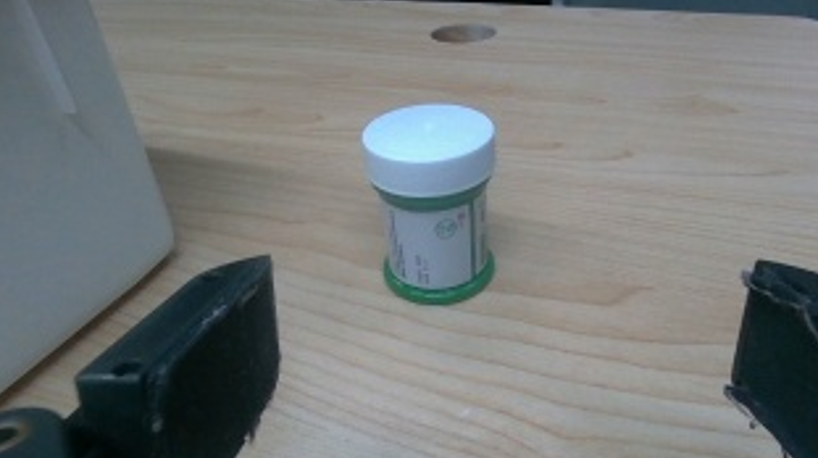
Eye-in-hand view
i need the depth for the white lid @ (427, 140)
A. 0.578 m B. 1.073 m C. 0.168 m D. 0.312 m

C

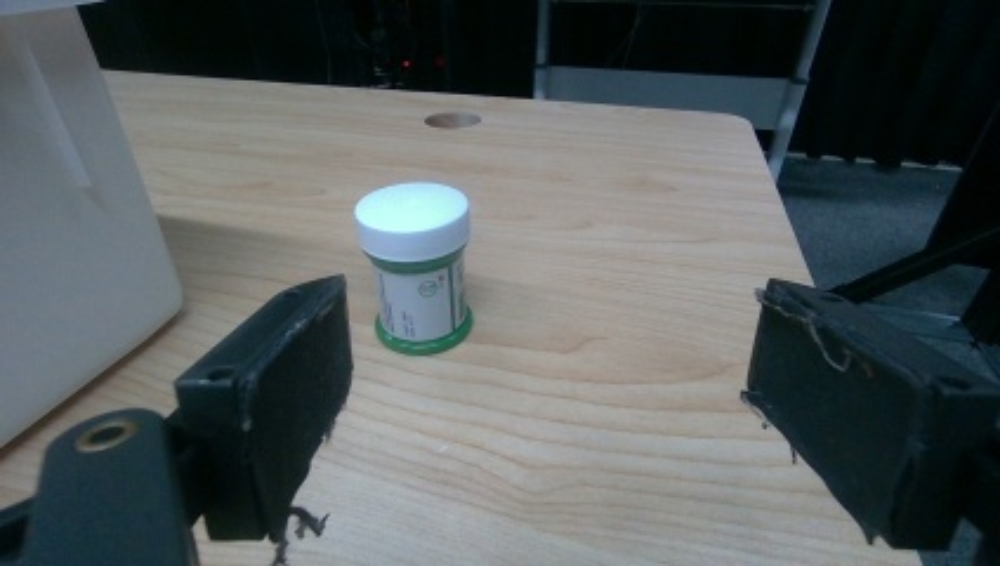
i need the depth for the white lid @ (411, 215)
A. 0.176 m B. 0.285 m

A

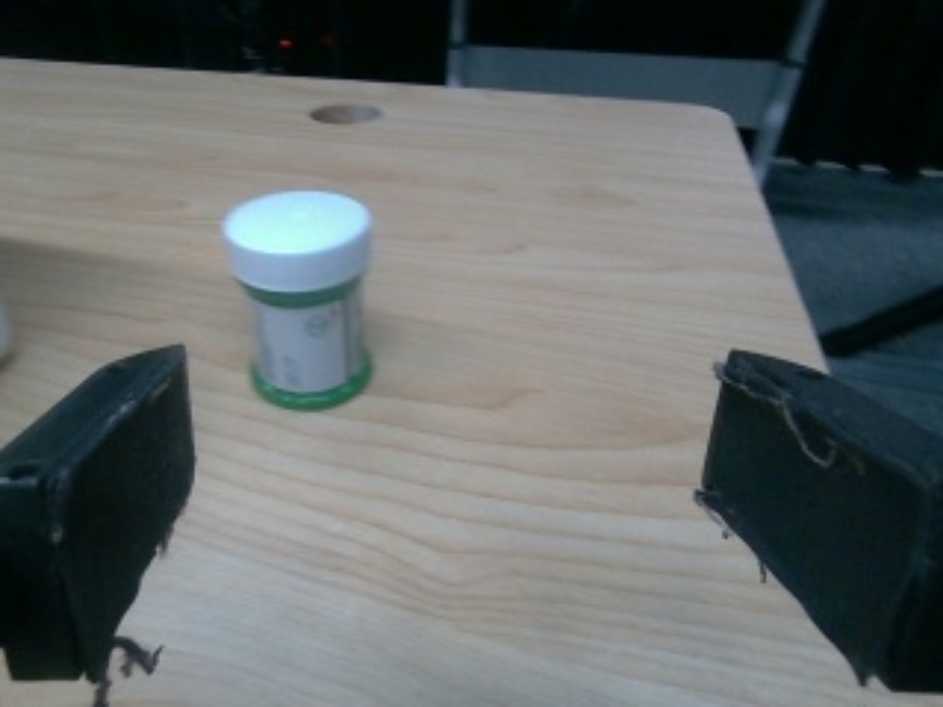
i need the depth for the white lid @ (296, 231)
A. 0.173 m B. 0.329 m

A

